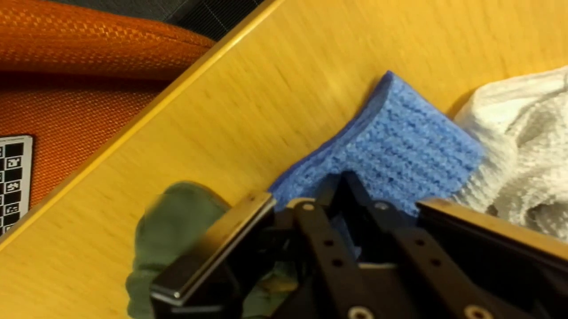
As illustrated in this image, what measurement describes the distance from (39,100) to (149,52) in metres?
0.26

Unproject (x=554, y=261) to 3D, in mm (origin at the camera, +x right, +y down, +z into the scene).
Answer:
(78, 29, 94)

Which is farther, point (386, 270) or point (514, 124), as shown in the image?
point (514, 124)

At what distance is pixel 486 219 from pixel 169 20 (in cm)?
85.4

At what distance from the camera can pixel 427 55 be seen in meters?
0.16

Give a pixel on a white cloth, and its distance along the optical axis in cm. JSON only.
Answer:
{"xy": [523, 141], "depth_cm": 17.2}

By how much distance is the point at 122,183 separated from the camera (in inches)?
6.35

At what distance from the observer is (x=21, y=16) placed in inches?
8.26

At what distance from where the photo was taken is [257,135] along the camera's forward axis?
16.1 cm

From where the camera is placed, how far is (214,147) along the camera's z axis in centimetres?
16.0

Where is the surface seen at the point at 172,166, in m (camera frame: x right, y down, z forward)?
(-0.055, 0.003, 0.161)

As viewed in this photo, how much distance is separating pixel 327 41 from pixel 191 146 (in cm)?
8.1

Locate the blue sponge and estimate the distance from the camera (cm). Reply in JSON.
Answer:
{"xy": [412, 141], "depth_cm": 15.1}

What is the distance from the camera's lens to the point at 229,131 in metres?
0.16

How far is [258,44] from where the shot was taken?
0.14 m

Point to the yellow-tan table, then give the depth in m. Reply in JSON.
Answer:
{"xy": [222, 120], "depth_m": 0.155}

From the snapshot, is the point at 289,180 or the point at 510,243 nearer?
the point at 510,243

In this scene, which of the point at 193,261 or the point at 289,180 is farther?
the point at 289,180

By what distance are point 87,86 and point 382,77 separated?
1.296 ft

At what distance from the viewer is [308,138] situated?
0.542ft
